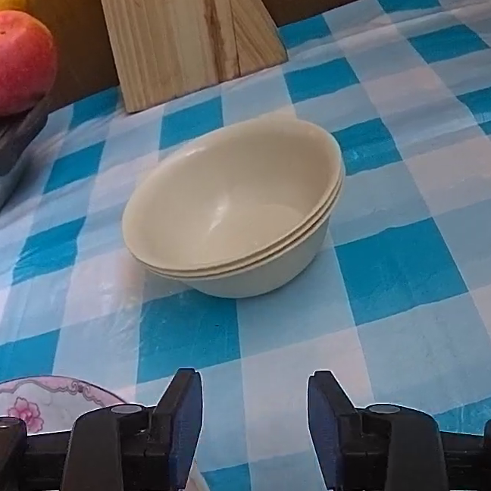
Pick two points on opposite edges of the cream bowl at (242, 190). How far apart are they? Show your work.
Real size ≈ 11.7 cm
Opposite edges: (122, 228), (342, 168)
Size in the image = √((342 − 122)² + (228 − 168)²) = 228 px
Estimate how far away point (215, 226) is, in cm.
33.5
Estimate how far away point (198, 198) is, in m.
0.329
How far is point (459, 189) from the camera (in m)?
0.305
